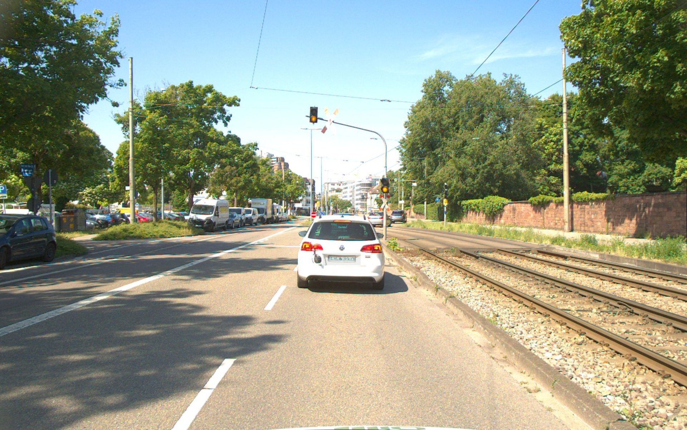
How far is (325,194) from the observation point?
221ft

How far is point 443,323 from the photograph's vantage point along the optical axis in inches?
320

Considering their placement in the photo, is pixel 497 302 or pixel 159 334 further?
pixel 497 302

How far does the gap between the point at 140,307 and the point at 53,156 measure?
30586 millimetres

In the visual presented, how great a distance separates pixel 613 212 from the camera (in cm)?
3081

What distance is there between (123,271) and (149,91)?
2880cm

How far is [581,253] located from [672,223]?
7726mm

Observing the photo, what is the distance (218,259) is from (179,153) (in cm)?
3070

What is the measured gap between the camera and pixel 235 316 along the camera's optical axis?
329 inches

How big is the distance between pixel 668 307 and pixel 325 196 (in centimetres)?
5855

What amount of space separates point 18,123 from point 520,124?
191 feet

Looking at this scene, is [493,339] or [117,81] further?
[117,81]

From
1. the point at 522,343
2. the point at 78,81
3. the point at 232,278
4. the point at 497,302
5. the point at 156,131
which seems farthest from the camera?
the point at 156,131

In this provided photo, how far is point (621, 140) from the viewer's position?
88.0ft

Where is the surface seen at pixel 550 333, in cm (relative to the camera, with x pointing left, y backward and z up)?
(-258, -742, -150)

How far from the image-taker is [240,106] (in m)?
52.4

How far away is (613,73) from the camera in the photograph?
21.6 meters

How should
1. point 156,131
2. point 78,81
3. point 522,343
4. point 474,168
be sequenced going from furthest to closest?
point 474,168
point 156,131
point 78,81
point 522,343

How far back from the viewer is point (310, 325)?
7.77 meters

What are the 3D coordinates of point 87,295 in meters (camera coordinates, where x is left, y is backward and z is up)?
(4.61, -10.17, -1.40)

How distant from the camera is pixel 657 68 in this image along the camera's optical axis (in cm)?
1973

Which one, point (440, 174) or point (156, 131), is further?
point (440, 174)

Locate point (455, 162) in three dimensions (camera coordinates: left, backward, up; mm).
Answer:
(-12465, -67673, 5432)
